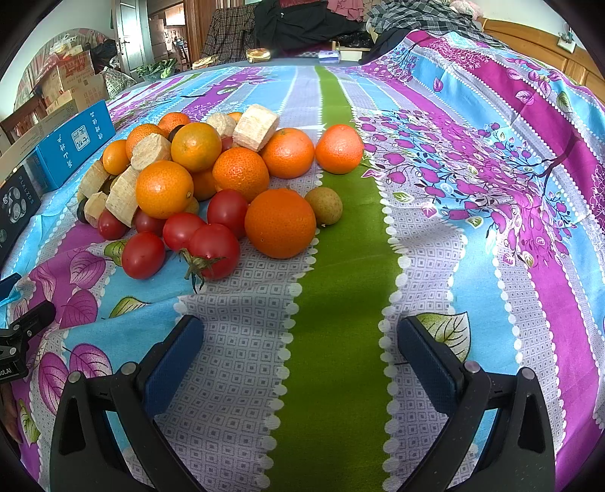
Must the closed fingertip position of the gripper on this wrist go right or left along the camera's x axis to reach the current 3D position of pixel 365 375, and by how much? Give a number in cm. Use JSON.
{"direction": "right", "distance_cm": 2.6}

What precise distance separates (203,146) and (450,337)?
0.180m

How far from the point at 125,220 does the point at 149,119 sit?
322 mm

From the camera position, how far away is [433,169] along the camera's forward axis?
0.193 meters

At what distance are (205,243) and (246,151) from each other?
72 millimetres

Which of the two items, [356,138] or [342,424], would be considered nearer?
[342,424]

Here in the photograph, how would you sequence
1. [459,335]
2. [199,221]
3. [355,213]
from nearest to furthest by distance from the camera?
1. [459,335]
2. [199,221]
3. [355,213]

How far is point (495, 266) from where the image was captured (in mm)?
121

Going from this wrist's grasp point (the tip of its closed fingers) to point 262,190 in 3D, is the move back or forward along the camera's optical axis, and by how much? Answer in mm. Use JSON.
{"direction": "forward", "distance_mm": 20}

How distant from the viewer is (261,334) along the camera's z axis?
9.7cm

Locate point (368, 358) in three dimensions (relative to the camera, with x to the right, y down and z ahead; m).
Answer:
(0.029, 0.048, 0.093)

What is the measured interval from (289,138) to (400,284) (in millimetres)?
129

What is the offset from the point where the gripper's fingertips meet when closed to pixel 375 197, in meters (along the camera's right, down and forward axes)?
(0.051, -0.075, 0.030)

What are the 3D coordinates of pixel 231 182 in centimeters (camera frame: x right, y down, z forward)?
(-4.5, -4.3, 13.8)

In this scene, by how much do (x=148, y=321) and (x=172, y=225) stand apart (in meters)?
0.056

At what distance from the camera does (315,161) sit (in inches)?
7.47

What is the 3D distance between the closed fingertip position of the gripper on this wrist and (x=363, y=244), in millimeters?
53

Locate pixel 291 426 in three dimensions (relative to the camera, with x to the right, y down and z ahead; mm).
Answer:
(-4, 68, 72)

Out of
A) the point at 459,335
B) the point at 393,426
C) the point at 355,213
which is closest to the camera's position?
the point at 393,426

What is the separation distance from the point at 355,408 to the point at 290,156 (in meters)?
0.161

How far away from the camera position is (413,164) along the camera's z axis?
0.631ft

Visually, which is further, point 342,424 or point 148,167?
point 148,167

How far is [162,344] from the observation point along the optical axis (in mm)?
71

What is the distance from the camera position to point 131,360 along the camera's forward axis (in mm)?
84

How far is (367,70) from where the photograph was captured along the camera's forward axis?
2.002ft

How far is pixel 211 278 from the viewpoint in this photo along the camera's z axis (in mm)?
111

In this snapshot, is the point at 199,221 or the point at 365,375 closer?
the point at 365,375
